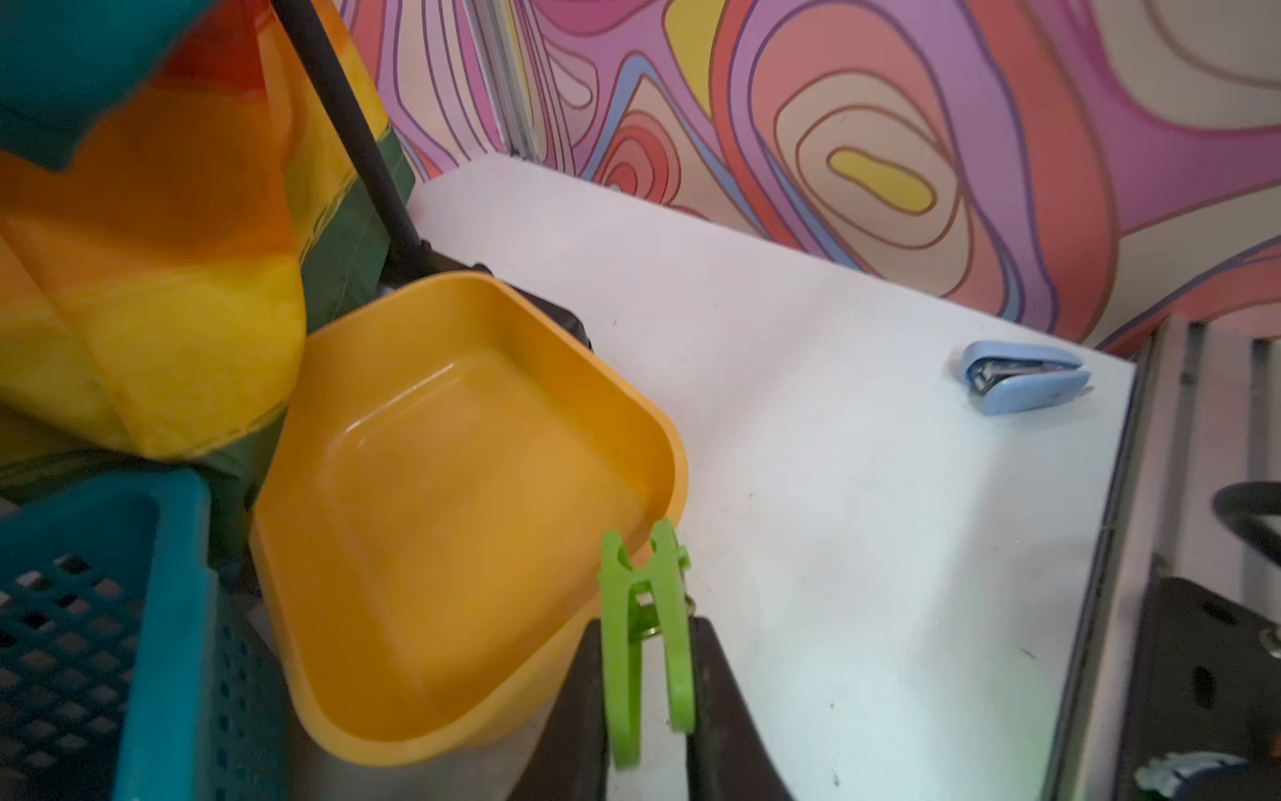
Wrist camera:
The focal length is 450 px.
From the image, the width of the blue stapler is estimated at 1.4 inches.
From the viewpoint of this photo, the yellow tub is 11.1 inches away.
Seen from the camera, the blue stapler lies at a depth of 10.1 inches.
